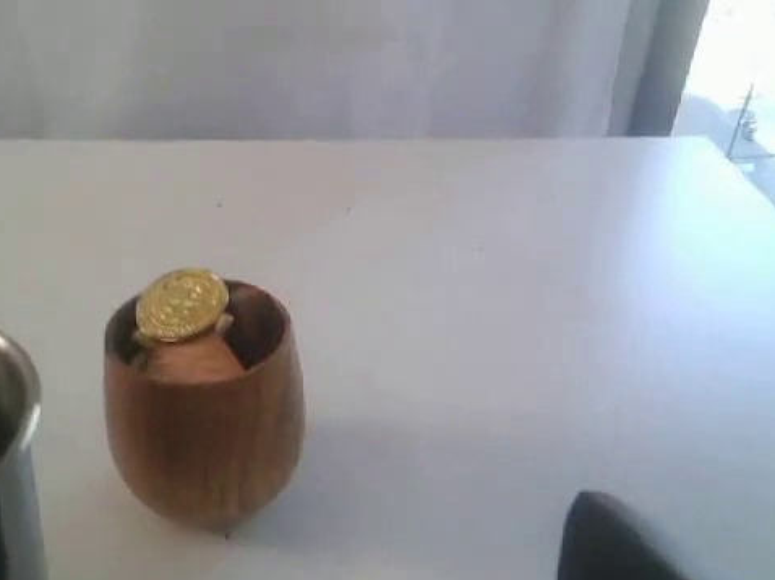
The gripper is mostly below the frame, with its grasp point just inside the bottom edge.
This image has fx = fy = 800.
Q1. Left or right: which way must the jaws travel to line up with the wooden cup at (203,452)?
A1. Left

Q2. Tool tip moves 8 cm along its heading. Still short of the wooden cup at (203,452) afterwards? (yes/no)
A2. Yes

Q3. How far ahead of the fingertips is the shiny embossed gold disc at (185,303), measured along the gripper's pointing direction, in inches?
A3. Around 6.9 in

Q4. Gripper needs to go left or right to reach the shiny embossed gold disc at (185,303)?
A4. Left

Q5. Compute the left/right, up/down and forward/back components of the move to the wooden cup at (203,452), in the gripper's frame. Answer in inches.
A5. Left by 0.9 in, then down by 1.9 in, then forward by 5.2 in

